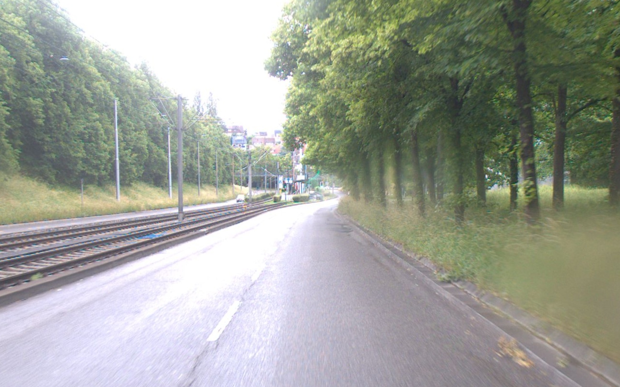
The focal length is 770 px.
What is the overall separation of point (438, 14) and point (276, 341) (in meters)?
7.26

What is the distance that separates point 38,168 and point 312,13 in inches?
2284

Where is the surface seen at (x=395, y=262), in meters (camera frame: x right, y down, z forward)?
(1.95, 1.51, 17.69)

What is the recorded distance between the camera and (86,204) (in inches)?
2590

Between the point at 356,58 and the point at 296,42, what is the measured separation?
451 centimetres

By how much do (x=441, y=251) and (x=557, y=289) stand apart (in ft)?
24.5

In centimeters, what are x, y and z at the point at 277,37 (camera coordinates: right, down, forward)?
(-100, -458, 2385)

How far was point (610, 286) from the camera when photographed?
6.46 m

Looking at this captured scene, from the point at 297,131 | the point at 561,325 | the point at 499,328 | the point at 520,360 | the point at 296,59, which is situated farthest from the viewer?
the point at 297,131

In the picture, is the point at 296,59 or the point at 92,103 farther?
the point at 92,103

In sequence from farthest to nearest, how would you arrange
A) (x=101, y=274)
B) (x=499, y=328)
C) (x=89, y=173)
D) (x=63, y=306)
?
(x=89, y=173)
(x=101, y=274)
(x=63, y=306)
(x=499, y=328)

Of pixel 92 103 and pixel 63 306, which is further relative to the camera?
pixel 92 103

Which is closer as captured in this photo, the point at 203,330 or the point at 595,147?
the point at 203,330

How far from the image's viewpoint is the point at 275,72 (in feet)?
79.9

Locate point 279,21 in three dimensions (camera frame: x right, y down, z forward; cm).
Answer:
(-82, -435, 2056)

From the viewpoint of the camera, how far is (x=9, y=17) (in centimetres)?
6169

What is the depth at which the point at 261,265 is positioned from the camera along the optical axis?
1671cm

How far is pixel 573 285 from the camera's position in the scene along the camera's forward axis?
25.9ft

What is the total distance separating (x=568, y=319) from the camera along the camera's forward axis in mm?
7401

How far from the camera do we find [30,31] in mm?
64655

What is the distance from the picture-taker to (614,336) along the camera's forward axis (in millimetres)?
6248

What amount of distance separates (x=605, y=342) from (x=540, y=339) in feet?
4.06

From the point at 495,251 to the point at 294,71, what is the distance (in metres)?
15.6
